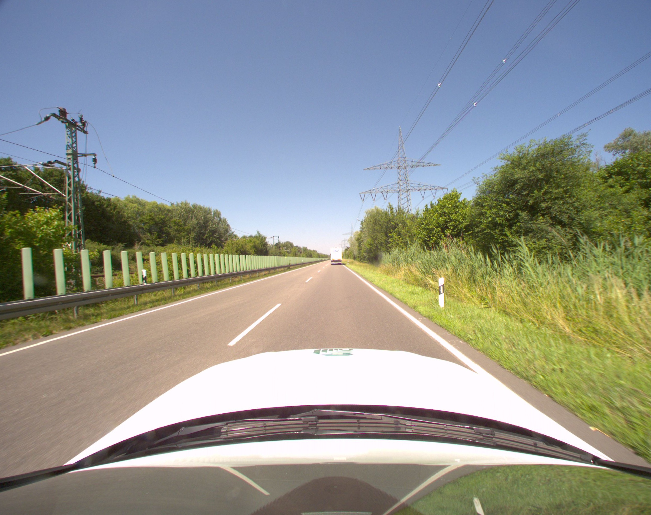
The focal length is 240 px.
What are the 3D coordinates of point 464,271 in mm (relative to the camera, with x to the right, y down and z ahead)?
(4846, 550, 8799)

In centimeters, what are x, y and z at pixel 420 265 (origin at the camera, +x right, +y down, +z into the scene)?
(427, 46, 1155)

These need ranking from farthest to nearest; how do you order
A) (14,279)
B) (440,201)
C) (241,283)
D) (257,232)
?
(257,232)
(440,201)
(241,283)
(14,279)

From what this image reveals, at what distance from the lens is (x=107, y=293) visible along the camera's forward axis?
24.1 ft

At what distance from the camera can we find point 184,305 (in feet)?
28.3

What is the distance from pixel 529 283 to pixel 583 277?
1.02 m

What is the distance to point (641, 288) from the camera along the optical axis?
15.7 ft

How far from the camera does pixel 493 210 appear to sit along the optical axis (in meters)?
9.80

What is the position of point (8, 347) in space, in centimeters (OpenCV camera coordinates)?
(-624, 175, 472)

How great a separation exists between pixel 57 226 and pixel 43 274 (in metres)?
1.73

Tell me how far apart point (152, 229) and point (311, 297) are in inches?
2445

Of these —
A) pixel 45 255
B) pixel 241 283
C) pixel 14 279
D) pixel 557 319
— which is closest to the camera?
pixel 557 319

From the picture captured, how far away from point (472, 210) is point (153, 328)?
13464 millimetres

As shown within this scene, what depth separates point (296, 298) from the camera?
935cm

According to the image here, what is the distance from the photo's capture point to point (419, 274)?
35.5 feet

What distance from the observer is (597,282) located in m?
5.02

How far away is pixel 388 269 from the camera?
19375 mm

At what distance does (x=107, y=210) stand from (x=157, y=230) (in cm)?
1375

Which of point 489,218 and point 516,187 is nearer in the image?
point 516,187

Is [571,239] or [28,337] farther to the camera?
[571,239]

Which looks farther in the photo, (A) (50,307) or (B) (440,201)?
(B) (440,201)

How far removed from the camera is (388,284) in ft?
39.5

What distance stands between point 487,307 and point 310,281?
11.1 meters
